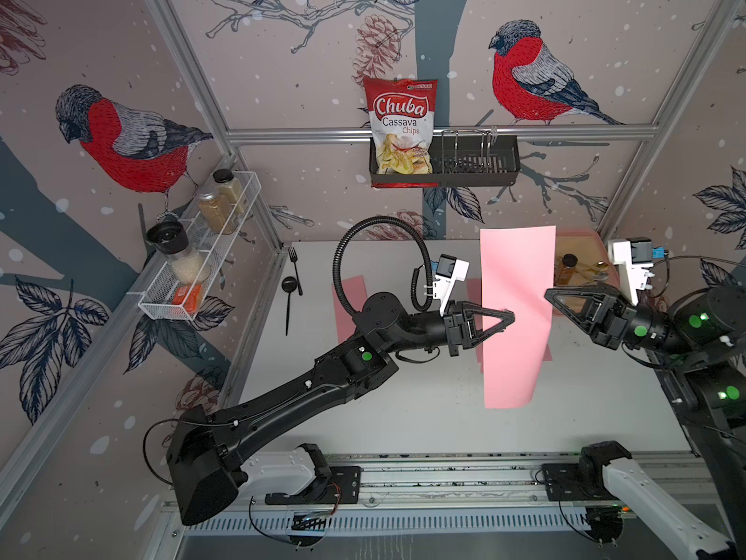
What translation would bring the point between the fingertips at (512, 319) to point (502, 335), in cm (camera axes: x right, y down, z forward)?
-1.3, 2.6, 0.4
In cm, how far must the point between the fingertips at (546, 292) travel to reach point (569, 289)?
3.1
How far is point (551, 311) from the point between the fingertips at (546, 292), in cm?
3.3
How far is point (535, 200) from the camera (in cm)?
118.0
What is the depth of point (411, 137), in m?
0.854
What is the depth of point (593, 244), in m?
1.205
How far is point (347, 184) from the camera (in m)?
1.118
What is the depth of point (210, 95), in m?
0.858
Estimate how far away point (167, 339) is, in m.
0.758
